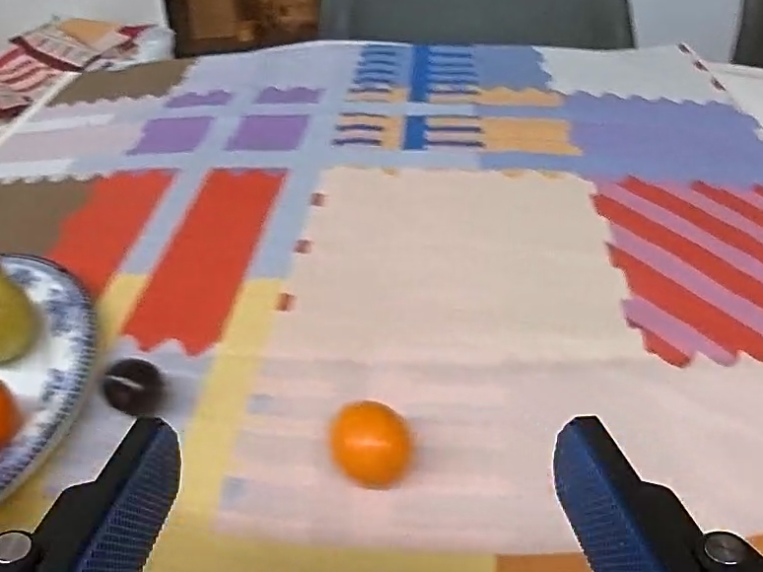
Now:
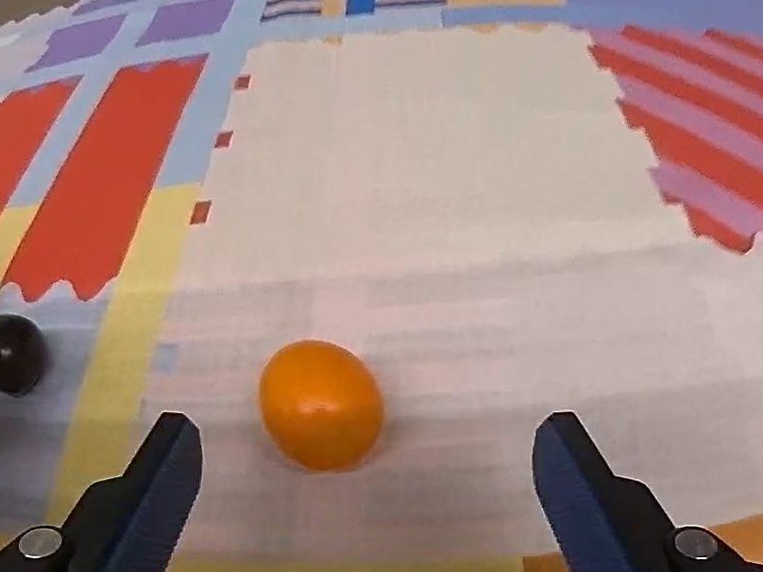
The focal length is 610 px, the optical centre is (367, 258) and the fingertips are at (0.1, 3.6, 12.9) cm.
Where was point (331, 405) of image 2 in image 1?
[378, 445]
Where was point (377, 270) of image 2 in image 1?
[415, 359]
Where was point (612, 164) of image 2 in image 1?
[594, 294]
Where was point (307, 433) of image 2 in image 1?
[359, 462]
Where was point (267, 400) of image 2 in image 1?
[333, 438]
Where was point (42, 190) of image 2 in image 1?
[150, 264]
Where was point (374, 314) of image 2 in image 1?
[411, 388]
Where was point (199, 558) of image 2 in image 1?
[276, 540]
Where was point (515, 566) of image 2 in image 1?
[490, 559]
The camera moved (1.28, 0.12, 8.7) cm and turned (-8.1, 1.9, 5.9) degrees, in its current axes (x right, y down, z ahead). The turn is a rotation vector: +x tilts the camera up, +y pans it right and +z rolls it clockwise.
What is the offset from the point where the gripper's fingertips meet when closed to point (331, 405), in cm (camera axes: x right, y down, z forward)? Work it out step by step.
Match in image 1: (378, 445)
Lens distortion: too large to triangulate
Depth by eye ≈ 14.9 cm
Right of the camera = (x − centre x) × depth ÷ focal length = (331 − 367) × 14.9 ÷ 610 = -0.9 cm
Down from the camera = (y − centre y) × depth ÷ focal length = (405 − 258) × 14.9 ÷ 610 = 3.6 cm
Offset = (right, down, depth) − fingertips = (-0.9, 3.6, 14.9) − (0.1, 3.6, 12.9) = (-1.0, 0.0, 2.0) cm
If I closed now, would that point be between the fingertips? no
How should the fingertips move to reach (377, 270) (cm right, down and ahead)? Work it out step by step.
Match in image 1: (415, 359)
Lens distortion: small
Corrected for the turn = (415, 359) rotated by (8.1, -1.9, -5.9) degrees = (400, 268)
Parallax in x = 400 − 377 = 23 px
Pixels from centre = 400 − 367 = 33 px
Depth = (focal length × move right − pixels from centre × move ahead) ÷ parallax = (610 × 1.28 − 33 × 8.7) ÷ 23 = (780.8 − 287.1) ÷ 23 = 493.7 ÷ 23 = 21.5 cm
Right of the camera = (x − centre x) × depth ÷ focal length = (377 − 367) × 21.5 ÷ 610 = 0.4 cm
Down from the camera = (y − centre y) × depth ÷ focal length = (270 − 258) × 21.5 ÷ 610 = 0.4 cm
Offset = (right, down, depth) − fingertips = (0.4, 0.4, 21.5) − (0.1, 3.6, 12.9) = (0.3, -3.2, 8.6) cm
If I closed now, would that point be between the fingertips? no
